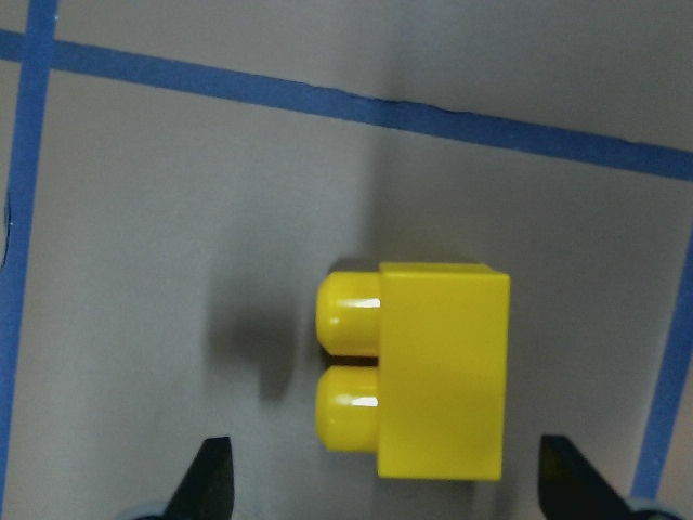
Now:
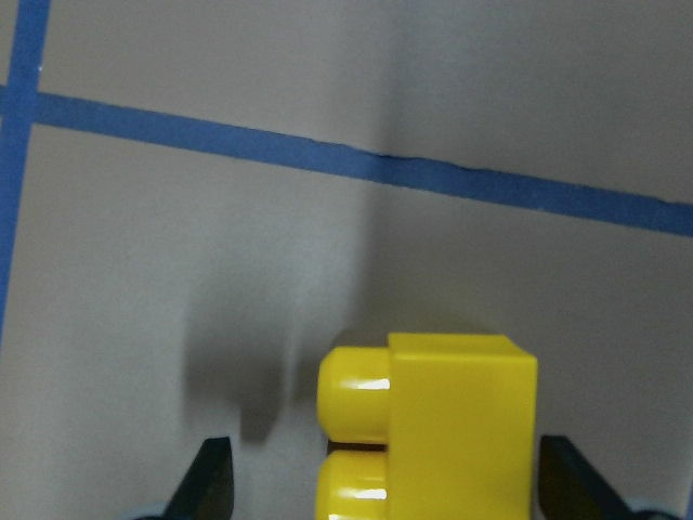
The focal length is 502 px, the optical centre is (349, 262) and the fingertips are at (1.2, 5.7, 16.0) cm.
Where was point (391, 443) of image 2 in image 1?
[381, 354]
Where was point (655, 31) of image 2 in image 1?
out of view
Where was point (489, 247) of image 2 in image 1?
[471, 184]
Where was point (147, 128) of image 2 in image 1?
[157, 73]
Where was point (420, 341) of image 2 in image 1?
[407, 266]
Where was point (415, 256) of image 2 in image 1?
[404, 192]
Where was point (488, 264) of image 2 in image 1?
[470, 200]
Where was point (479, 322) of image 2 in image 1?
[462, 252]
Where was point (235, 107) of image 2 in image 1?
[237, 54]
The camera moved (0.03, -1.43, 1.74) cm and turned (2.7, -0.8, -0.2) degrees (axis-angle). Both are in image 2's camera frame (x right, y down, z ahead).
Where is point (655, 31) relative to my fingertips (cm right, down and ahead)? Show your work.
Match in image 1: out of view, so can't triangulate
Estimated depth: about 15.4 cm
Right of the camera = (x - centre x) * depth / focal length = (655 - 349) * 15.4 / 502 = 9.4 cm
Down from the camera = (y - centre y) * depth / focal length = (31 - 262) * 15.4 / 502 = -7.1 cm
Offset = (right, down, depth) - fingertips = (9.4, -7.1, 15.4) - (1.2, 5.7, 16.0) = (8.2, -12.8, -0.6) cm
Would the fingertips close on that exact spot? no
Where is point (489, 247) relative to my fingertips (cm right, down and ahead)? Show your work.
Match in image 1: (471, 184)
Lens distortion: small
With the camera's turn undone = (471, 184) rotated by (-2.7, 0.8, 0.2) degrees = (478, 208)
Shift in y = 208 - 247 = -39 px
Pixels from centre = 208 - 262 = -54 px
Depth = (focal length * move down - pixels from centre * move ahead) / shift = (502 * (-1.43) - (-54) * 1.74) / (-39) = (-717.86 - (-93.96)) / (-39) = -623.9 / (-39) = 16.0 cm
Right of the camera = (x - centre x) * depth / focal length = (489 - 349) * 16.0 / 502 = 4.5 cm
Down from the camera = (y - centre y) * depth / focal length = (247 - 262) * 16.0 / 502 = -0.5 cm
Offset = (right, down, depth) - fingertips = (4.5, -0.5, 16.0) - (1.2, 5.7, 16.0) = (3.3, -6.2, 0.0) cm
Would the fingertips close on that exact spot? no
